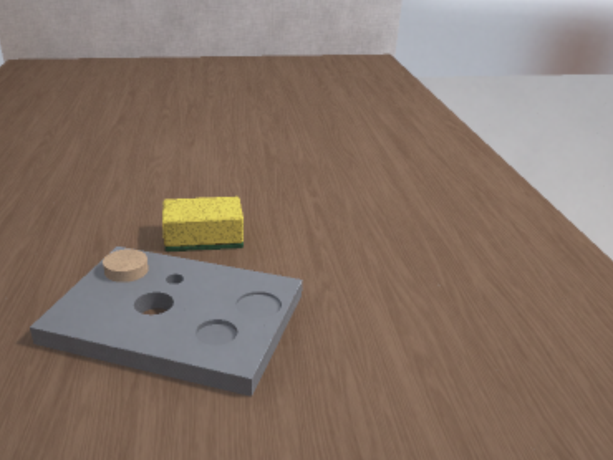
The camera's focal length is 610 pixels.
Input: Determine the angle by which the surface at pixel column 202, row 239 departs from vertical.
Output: Approximately 1°
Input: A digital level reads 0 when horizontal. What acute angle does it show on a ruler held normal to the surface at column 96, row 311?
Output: Approximately 90°
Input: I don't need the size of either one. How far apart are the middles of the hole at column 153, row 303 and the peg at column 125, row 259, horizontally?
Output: Approximately 2.5 inches
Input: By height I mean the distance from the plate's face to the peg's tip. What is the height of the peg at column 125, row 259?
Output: Approximately 0.5 inches
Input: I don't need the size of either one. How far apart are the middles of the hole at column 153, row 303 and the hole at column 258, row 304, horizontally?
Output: Approximately 3.7 inches
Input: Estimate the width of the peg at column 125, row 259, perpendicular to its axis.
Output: Approximately 1.6 inches
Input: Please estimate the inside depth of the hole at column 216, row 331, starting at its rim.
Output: Approximately 0.2 inches
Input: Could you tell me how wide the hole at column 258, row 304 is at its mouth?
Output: Approximately 1.6 inches
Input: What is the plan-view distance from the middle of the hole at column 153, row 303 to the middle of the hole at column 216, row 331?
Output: Approximately 2.8 inches
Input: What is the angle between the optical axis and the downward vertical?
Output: Approximately 62°
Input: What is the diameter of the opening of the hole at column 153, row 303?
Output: Approximately 1.4 inches
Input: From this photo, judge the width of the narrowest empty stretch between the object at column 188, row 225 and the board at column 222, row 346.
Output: Approximately 1.3 inches
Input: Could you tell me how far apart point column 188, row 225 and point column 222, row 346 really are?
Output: Approximately 7.5 inches
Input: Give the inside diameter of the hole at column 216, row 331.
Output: Approximately 1.4 inches
